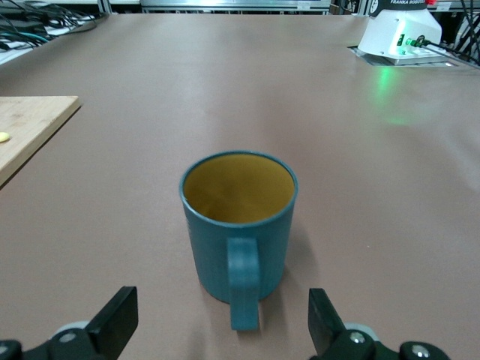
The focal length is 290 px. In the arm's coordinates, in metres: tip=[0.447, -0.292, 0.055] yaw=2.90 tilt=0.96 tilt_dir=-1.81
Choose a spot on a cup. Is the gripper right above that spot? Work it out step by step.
Cup: at (238, 194)
Where the gripper would land: (227, 324)
Offset right in the image ≈ 0.009 m
Offset up in the image ≈ 0.103 m
Image right, in the arm's axes = (cos(yaw), sin(yaw)) = (cos(2.90), sin(2.90)) = (-0.971, 0.239)
Image up, in the arm's axes = (-sin(yaw), cos(yaw)) = (-0.239, -0.971)
Move = offset right · image right + offset up · image up = 0.009 · (-0.971, 0.239) + 0.103 · (-0.239, -0.971) = (-0.033, -0.098) m
New position = tip + move = (0.447, -0.292) + (-0.033, -0.098) = (0.414, -0.390) m
Length of the move = √((-0.033)² + (-0.098)²) = 0.103 m
Lined up (within 0.02 m)? 0.103 ≥ 0.02, so no
